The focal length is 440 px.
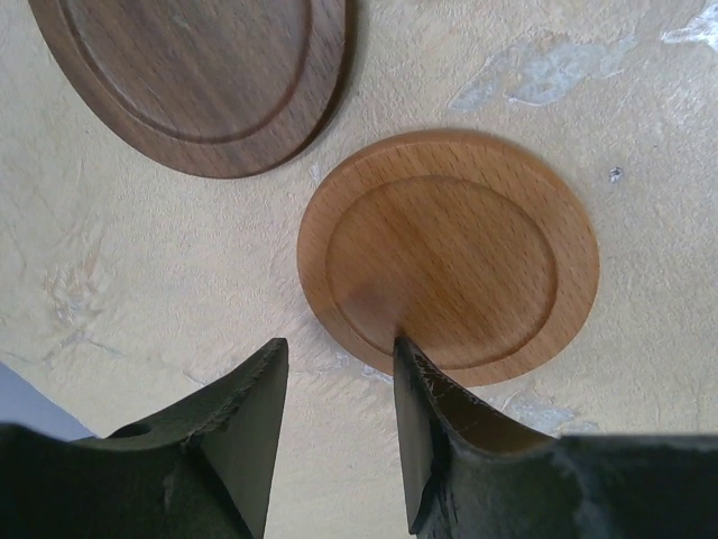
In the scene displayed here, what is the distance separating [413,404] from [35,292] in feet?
0.62

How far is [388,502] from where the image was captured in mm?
219

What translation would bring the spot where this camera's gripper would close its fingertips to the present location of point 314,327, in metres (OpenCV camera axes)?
(-0.011, -0.005, 0.016)

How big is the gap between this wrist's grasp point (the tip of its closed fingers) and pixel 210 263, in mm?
57

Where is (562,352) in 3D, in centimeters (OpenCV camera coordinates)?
(6.6, 2.6, 14.4)

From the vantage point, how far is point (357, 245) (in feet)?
0.43

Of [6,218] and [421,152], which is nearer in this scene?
[421,152]

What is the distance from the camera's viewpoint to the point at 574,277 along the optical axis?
0.399 feet

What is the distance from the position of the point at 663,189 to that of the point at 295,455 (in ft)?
0.62

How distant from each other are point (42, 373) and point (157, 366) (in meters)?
0.08

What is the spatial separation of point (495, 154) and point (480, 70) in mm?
20

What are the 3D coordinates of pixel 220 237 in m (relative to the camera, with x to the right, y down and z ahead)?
(-0.050, -0.012, 0.151)

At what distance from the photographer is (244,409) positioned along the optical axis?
0.289 feet

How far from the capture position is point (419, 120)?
0.12 metres

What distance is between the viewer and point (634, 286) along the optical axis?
126 mm

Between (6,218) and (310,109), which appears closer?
(310,109)

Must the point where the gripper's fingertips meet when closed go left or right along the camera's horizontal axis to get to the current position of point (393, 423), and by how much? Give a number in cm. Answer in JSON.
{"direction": "right", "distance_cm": 2.0}

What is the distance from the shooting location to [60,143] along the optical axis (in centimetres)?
14.6

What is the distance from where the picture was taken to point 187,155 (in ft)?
0.42

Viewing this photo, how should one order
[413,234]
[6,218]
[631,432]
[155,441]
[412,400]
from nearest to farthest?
[631,432], [155,441], [412,400], [413,234], [6,218]

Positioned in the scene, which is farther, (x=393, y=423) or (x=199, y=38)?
(x=393, y=423)

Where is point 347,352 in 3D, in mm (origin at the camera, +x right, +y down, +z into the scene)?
(-7, 30, 167)

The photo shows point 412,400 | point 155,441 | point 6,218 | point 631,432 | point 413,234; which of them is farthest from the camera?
point 6,218

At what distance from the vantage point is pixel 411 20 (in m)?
0.10

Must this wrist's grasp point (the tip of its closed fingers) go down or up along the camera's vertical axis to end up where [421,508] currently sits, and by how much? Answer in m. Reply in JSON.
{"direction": "down", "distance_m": 0.020}

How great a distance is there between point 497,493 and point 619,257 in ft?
0.32

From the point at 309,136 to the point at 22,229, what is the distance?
0.449 ft
